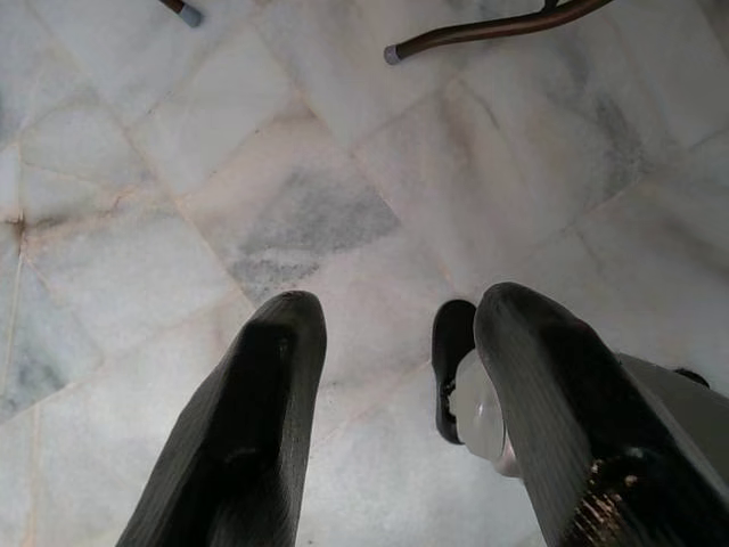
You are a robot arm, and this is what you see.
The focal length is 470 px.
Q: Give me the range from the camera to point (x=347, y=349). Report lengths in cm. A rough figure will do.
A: 67 centimetres.
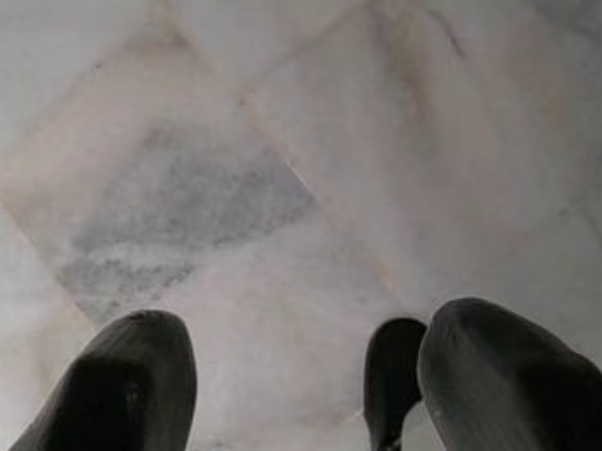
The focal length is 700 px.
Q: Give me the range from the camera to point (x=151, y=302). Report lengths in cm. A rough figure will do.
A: 67 centimetres.
